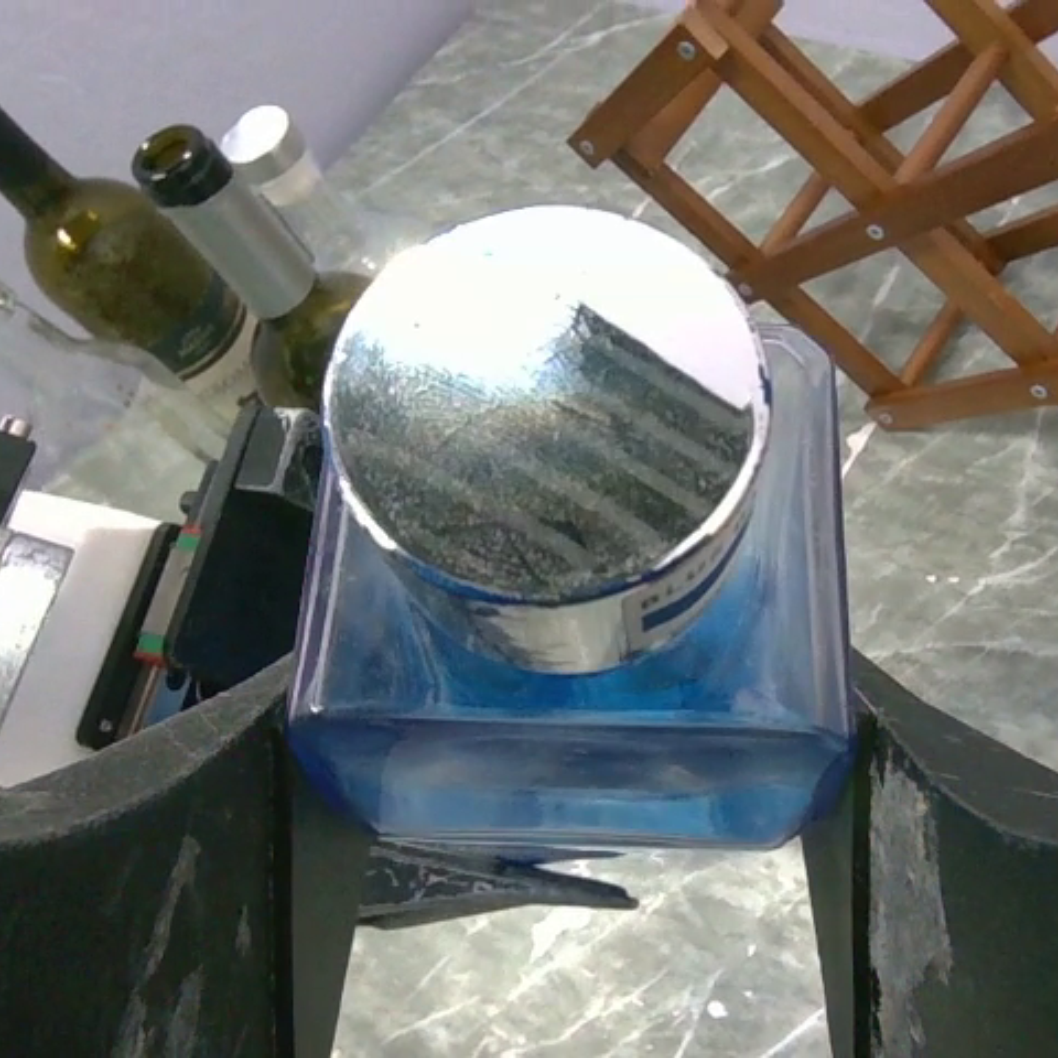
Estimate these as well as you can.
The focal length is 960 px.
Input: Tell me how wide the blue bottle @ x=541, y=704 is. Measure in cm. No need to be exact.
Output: Probably around 6cm.
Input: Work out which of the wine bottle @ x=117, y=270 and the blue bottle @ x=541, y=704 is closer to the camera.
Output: The blue bottle is closest.
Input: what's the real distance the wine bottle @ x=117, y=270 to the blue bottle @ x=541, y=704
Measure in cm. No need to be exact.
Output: The distance is about 47cm.
